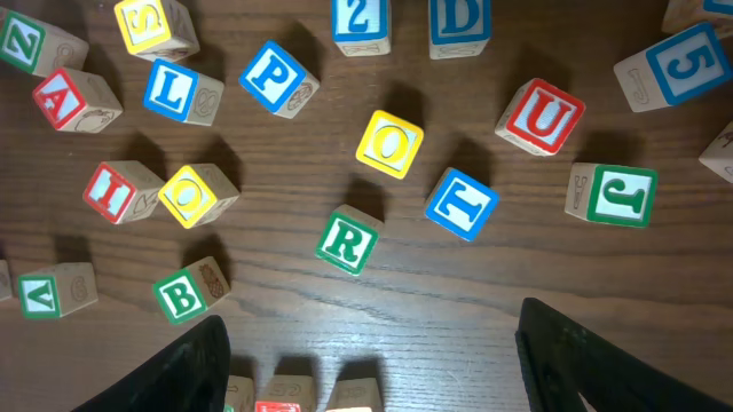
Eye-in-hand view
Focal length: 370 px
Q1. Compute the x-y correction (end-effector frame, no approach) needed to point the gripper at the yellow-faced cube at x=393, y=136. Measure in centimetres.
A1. right: 2 cm, up: 2 cm

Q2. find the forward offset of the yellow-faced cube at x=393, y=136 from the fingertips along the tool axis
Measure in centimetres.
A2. ~13 cm

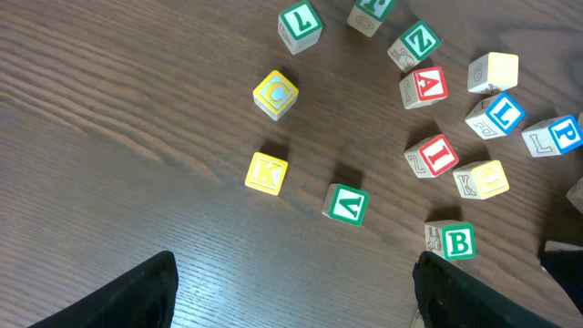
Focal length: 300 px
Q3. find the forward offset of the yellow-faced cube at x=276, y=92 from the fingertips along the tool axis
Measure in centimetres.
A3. ~19 cm

